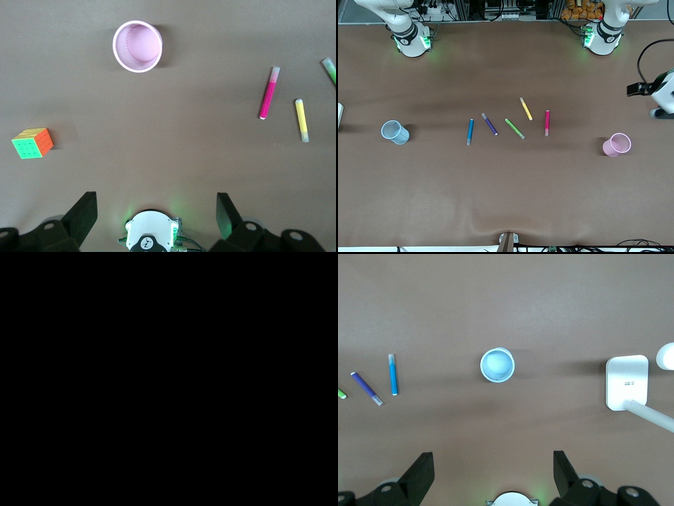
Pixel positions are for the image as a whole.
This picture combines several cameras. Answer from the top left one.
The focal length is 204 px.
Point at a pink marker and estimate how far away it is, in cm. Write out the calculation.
Location: (268, 91)
Endpoints: (262, 118), (277, 67)
Span in pixels = √((277 - 262)² + (118 - 67)²) = 53 px
True span ≈ 12.8 cm
Depth = focal length · true span / span in pixels = 204 · 12.8 / 53 = 49.3 cm
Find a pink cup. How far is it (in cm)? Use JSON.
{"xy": [137, 46], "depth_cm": 45.1}
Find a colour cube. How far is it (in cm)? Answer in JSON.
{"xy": [32, 143], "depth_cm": 51.0}
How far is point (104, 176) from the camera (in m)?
0.629
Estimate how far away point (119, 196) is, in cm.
66.6
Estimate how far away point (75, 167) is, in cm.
61.6
